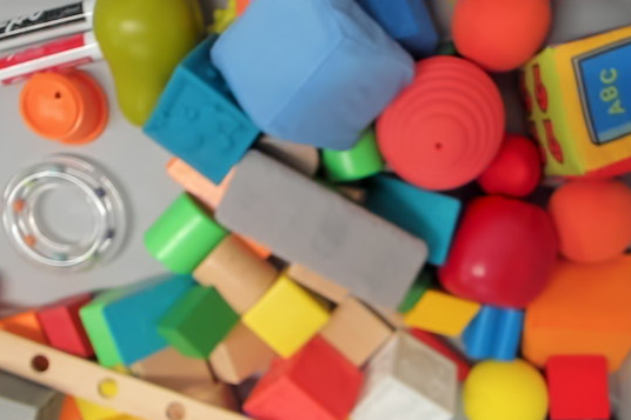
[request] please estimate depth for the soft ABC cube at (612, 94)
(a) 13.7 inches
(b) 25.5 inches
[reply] (a)
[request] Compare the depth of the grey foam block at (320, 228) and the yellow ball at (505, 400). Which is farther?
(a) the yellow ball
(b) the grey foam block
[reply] (a)
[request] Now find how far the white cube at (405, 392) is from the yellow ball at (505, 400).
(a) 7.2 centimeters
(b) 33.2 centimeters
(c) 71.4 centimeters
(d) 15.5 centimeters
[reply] (a)
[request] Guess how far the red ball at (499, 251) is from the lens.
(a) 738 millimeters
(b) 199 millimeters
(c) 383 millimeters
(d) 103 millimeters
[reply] (c)
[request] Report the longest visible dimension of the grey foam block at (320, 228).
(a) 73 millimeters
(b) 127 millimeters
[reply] (b)
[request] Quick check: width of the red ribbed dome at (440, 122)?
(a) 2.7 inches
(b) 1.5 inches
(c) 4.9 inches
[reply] (a)
